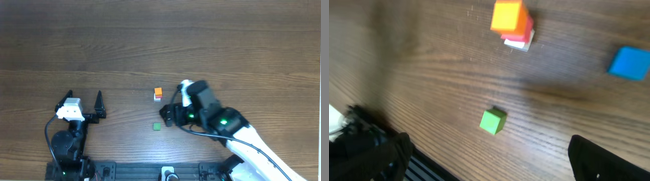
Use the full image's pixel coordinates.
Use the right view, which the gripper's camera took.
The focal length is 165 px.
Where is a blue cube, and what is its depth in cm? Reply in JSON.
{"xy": [628, 63], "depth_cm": 15.3}
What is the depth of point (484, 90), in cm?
25.7
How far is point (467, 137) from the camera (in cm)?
27.7
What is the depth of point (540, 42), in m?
0.215
